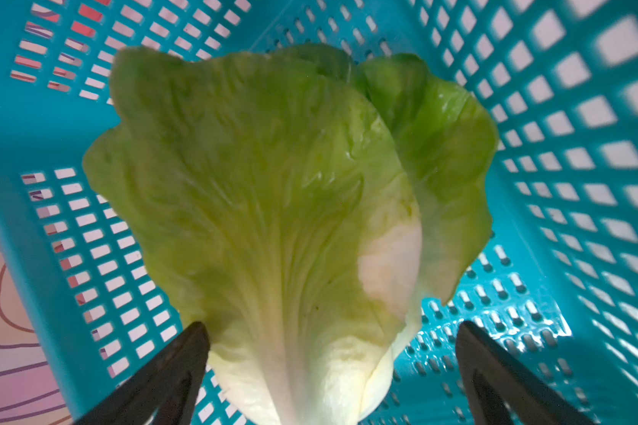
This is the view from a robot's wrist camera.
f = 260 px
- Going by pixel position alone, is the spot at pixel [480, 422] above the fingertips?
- No.
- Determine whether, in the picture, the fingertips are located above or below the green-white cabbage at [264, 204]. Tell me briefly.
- In the picture, the fingertips are below the green-white cabbage at [264, 204].
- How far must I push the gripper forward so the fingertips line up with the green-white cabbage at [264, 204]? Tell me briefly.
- Looks like 0.7 centimeters.
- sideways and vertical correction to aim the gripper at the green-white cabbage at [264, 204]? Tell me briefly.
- 2.0 centimeters to the left and 4.9 centimeters up, roughly.
